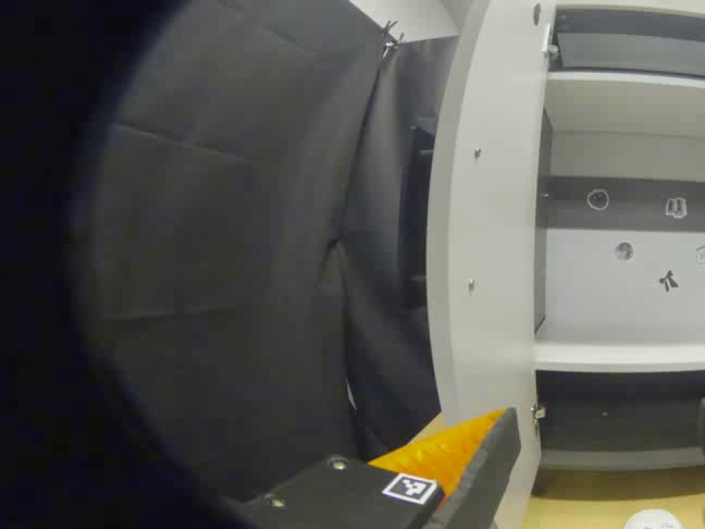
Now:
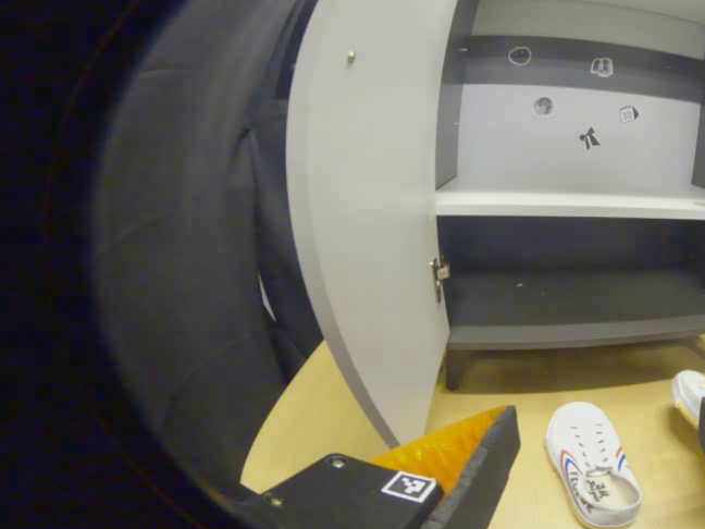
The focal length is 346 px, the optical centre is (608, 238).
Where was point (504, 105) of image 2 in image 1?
[587, 251]
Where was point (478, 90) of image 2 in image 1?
[562, 236]
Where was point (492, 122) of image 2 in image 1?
[578, 269]
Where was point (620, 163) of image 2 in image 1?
[699, 305]
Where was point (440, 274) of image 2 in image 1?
[537, 415]
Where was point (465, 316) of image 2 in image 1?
[553, 443]
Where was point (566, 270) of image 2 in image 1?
[648, 400]
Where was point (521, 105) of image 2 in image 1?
[603, 250]
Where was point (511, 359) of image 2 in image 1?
[592, 480]
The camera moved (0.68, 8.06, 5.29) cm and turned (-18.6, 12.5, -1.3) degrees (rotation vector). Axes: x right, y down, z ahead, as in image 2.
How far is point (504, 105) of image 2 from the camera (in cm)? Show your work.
In image 1: (587, 251)
Lens distortion: too large to triangulate
Depth by eye ~ 56.8 cm
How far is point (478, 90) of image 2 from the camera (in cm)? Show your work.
In image 1: (562, 236)
Lens distortion: too large to triangulate
Depth by eye ~ 54.7 cm
